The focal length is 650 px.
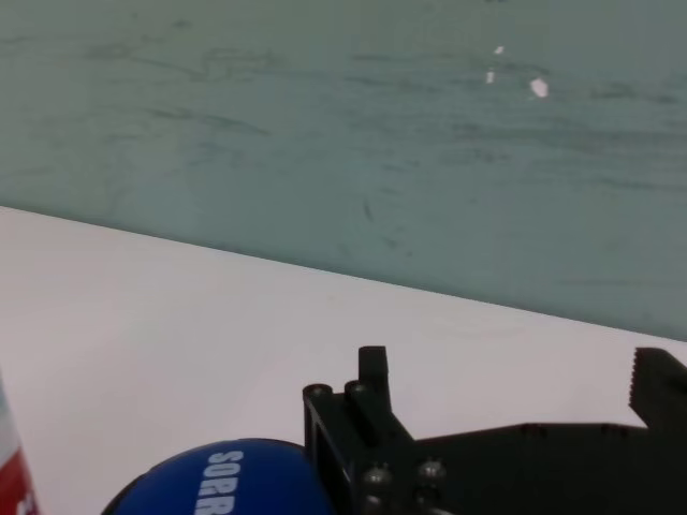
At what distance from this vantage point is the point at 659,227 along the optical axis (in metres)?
0.32

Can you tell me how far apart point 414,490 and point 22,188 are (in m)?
0.62

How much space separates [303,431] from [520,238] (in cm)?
16.4

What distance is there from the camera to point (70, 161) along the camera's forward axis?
56.7 cm

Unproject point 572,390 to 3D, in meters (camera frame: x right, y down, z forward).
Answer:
(0.099, 0.056, 0.297)

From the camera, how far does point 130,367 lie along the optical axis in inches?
13.45

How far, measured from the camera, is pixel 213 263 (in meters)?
0.47

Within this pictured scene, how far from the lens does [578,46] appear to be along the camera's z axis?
12.15 inches

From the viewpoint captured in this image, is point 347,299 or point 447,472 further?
point 347,299

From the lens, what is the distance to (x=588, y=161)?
0.33 meters

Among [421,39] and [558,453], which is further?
[421,39]

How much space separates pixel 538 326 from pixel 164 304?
227 mm

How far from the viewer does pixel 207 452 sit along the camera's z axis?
207 millimetres

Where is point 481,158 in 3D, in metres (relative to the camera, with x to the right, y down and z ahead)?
(0.070, -0.059, 0.355)

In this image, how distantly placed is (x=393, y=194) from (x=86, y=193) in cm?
31.4

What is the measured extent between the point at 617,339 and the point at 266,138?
250 mm

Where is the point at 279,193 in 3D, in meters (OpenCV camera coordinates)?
(-0.051, -0.050, 0.447)

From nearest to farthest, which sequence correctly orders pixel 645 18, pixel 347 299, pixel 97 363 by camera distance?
pixel 645 18 → pixel 97 363 → pixel 347 299

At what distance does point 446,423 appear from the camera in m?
0.28

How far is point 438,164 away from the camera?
371 millimetres

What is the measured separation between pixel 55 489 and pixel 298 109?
25.6cm

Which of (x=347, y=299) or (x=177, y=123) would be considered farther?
(x=177, y=123)

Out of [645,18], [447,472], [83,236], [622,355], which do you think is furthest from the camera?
[83,236]
